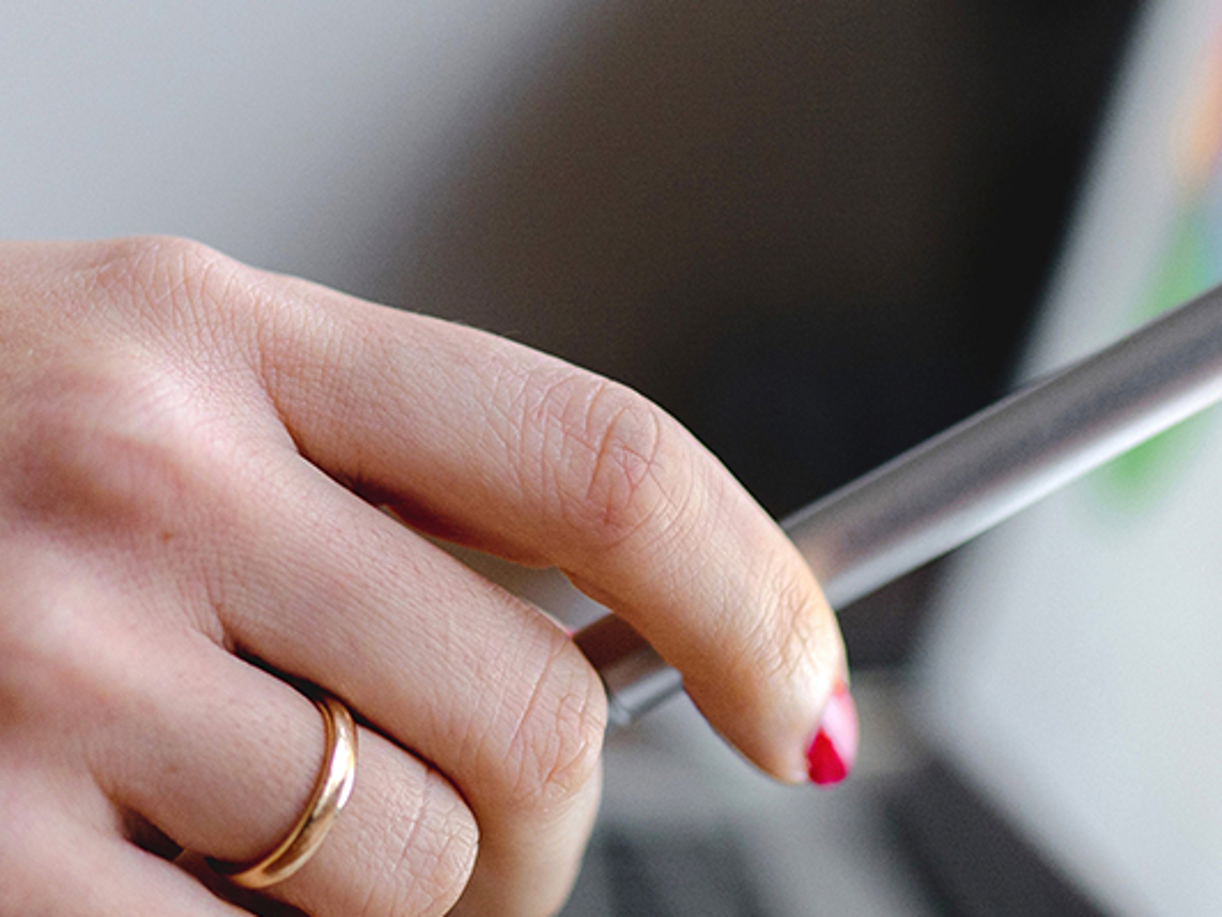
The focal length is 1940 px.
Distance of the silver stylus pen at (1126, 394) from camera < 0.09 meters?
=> No.
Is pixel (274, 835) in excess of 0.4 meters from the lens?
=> No.
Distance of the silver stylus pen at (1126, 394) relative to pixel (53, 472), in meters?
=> The actual distance between pixel (53, 472) and the silver stylus pen at (1126, 394) is close to 0.11 meters.
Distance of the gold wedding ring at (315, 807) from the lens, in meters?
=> Looking through the camera, the gold wedding ring at (315, 807) is about 0.19 meters away.
